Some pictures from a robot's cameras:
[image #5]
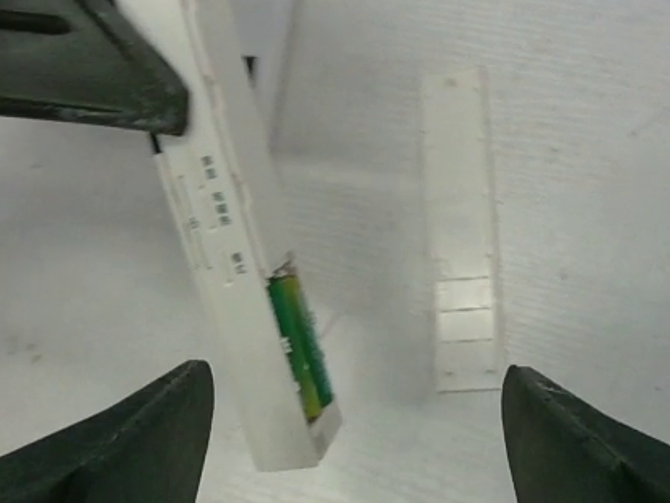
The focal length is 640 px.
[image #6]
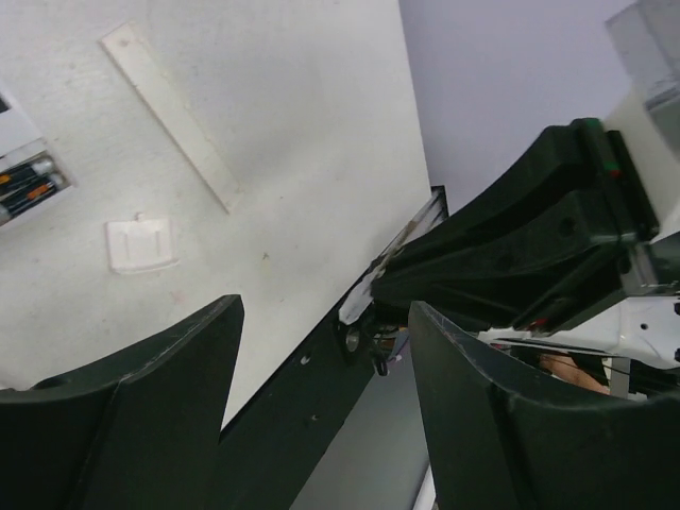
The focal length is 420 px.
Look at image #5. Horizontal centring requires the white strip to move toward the left.
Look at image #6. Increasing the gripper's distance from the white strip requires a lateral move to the right.
